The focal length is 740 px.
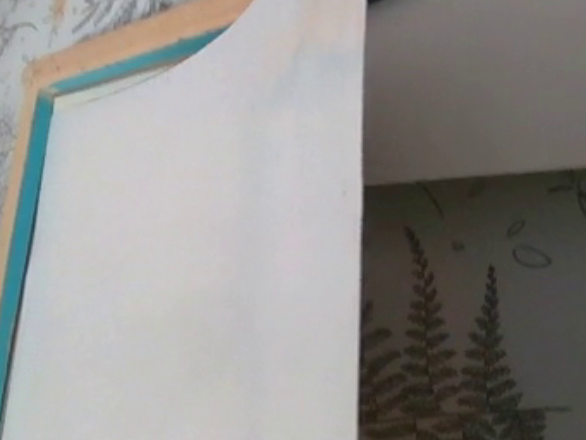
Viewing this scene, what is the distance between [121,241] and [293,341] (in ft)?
0.337

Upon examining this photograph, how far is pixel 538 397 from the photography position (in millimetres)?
154

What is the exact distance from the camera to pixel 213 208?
24.4 centimetres

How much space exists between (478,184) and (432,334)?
0.038 m

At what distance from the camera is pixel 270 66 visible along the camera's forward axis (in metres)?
0.232

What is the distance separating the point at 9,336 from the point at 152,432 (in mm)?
107

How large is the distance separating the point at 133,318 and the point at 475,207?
0.142 metres

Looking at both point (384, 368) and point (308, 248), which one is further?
point (308, 248)

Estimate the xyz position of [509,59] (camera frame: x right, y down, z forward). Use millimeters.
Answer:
(48, -35, 164)

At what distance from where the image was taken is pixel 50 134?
0.334 metres

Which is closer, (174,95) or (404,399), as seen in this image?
(404,399)

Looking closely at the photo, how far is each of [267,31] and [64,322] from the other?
145 millimetres

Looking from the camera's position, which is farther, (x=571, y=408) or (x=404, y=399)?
(x=404, y=399)

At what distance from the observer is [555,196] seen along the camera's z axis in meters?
0.163

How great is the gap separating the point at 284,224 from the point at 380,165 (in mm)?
41

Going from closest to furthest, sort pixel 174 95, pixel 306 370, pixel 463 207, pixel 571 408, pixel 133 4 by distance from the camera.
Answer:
pixel 571 408, pixel 463 207, pixel 306 370, pixel 174 95, pixel 133 4

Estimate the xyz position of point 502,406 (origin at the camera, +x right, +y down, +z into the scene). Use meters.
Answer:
(0.047, 0.042, 0.160)

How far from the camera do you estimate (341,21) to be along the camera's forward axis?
0.206 m

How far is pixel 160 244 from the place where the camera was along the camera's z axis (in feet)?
0.867

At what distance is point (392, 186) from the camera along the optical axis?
0.653ft

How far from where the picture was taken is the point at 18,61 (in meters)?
0.414

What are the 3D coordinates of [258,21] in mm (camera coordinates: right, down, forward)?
(-10, -62, 239)

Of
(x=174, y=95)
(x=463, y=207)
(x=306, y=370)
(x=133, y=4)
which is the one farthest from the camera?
(x=133, y=4)
